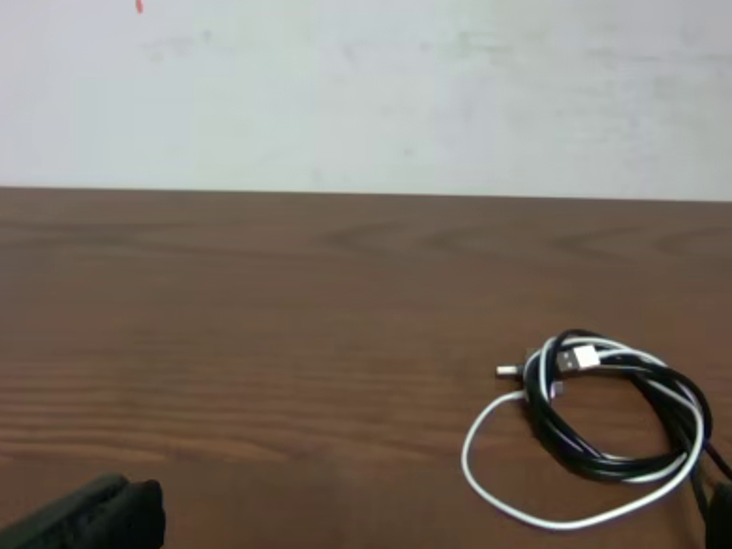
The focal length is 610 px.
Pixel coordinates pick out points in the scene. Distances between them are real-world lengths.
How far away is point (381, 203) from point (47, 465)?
0.370 meters

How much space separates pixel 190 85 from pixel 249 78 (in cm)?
5.4

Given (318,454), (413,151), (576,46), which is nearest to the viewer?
(318,454)

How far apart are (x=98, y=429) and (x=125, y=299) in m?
0.135

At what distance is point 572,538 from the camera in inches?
10.60

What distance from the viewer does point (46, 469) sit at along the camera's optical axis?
32.3 cm

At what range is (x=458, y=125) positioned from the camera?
589 mm

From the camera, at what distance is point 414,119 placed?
1.933ft

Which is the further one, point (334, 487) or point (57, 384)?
point (57, 384)

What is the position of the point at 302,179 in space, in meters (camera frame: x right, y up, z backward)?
(-0.061, 0.094, -0.626)

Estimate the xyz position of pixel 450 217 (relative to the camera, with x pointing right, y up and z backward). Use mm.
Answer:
(82, 54, -578)

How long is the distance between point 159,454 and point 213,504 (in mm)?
49

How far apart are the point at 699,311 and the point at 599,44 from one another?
266 millimetres

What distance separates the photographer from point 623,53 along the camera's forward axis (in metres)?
0.546

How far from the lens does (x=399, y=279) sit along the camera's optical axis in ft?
1.569

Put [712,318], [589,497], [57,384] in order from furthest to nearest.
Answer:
1. [712,318]
2. [57,384]
3. [589,497]

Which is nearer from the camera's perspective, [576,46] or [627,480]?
[627,480]

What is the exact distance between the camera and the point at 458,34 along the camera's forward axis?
0.550 meters

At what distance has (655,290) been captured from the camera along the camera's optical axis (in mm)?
457

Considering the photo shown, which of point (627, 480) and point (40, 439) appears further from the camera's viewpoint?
point (40, 439)

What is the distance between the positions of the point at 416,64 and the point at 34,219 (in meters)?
0.368

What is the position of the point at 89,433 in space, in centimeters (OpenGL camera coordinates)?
(-14.7, -8.6, -34.3)

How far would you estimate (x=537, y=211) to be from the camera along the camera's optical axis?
0.586 meters
